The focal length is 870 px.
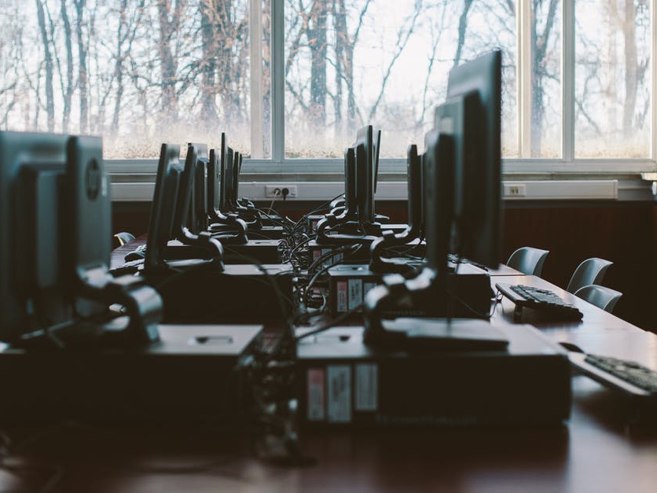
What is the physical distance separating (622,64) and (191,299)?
4299 millimetres

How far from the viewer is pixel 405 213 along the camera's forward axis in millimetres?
5669

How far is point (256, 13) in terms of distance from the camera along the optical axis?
5623mm

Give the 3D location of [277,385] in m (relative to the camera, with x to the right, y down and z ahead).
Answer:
(-0.09, 0.24, 1.49)

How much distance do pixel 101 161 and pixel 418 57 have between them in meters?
4.38

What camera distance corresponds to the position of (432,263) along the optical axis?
5.21ft

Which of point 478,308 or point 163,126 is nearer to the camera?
point 478,308

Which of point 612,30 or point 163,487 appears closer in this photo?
point 163,487

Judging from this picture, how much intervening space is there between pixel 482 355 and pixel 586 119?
4783mm

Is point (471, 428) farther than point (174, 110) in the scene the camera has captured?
No

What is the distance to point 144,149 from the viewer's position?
5.66 m

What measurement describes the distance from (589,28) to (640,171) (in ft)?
3.23

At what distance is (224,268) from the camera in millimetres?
2531

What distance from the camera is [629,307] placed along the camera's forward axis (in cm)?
571

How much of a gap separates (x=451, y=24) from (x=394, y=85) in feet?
1.74

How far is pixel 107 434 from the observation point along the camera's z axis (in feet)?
4.36

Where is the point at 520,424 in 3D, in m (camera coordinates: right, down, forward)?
(0.30, 0.28, 1.37)

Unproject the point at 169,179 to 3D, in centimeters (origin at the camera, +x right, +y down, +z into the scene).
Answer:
(-42, -18, 229)

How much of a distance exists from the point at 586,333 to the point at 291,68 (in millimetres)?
3846

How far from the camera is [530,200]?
567 centimetres

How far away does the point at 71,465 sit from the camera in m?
1.20

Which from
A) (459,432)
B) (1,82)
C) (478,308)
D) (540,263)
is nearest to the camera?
(459,432)

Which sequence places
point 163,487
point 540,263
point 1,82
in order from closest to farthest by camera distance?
point 163,487 → point 540,263 → point 1,82
